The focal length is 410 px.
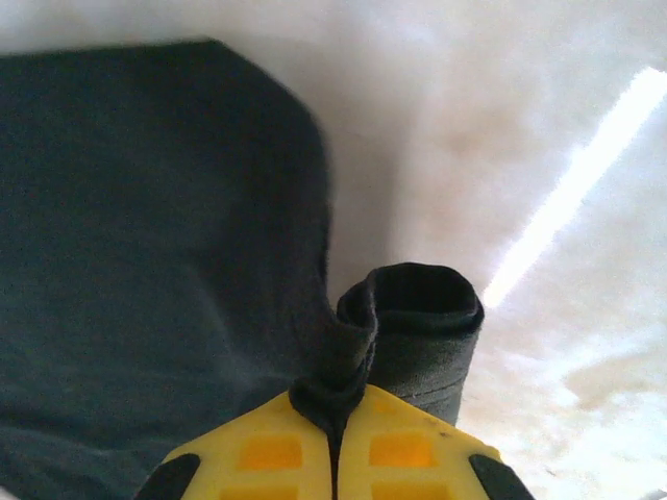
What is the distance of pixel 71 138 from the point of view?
14.9 centimetres

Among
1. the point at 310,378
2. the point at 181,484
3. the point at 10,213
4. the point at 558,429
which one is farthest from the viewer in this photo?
the point at 558,429

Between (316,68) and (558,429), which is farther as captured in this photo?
(558,429)

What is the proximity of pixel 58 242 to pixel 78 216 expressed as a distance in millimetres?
19

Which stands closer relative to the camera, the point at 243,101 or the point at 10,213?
the point at 243,101

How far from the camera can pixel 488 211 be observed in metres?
0.142

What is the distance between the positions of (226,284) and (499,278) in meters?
0.109

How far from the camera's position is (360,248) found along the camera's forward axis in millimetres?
164

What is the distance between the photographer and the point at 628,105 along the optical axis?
0.371 feet

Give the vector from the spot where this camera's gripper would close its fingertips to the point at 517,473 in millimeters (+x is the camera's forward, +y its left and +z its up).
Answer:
(142, -106, -91)

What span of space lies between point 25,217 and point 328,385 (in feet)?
0.515

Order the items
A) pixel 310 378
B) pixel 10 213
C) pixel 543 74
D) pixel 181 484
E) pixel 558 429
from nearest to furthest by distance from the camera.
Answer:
1. pixel 181 484
2. pixel 310 378
3. pixel 543 74
4. pixel 10 213
5. pixel 558 429

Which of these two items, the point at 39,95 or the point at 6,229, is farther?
the point at 6,229

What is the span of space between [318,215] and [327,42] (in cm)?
5.6

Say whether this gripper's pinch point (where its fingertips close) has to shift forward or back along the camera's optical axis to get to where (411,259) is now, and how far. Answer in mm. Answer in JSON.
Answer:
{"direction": "forward", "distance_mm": 69}

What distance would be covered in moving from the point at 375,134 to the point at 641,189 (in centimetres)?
8.4

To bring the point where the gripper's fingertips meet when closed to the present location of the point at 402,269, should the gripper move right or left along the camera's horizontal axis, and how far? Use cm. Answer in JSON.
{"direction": "right", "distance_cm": 1.9}

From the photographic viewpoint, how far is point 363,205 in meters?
0.153

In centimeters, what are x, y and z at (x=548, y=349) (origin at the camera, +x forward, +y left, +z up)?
(17.3, -9.1, -4.0)

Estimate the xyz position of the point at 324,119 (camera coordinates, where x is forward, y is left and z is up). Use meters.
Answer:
(0.136, 0.003, 0.045)

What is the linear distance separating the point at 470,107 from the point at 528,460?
7.89 inches

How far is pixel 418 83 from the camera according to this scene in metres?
0.123

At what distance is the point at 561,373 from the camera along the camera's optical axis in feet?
0.590

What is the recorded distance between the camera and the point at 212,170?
0.488 feet

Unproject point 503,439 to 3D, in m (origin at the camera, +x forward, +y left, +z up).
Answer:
(0.218, -0.091, -0.099)

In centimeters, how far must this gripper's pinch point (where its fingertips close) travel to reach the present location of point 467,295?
4.8

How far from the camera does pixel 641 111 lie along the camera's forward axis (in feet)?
0.372
